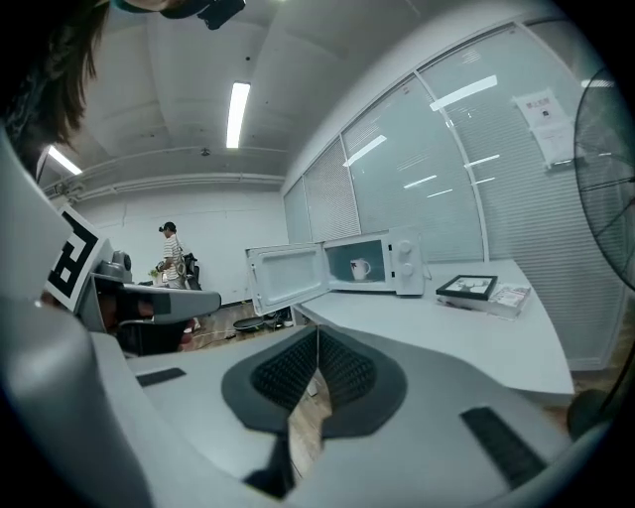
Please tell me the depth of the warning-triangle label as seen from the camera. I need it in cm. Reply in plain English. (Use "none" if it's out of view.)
none
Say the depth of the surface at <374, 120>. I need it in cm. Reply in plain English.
Judging by eye, the surface at <374, 120> is 117 cm from the camera.
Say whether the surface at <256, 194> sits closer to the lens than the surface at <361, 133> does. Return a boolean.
false
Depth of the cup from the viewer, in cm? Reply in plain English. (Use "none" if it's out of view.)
From the viewpoint of this photo, the cup is 67 cm away.
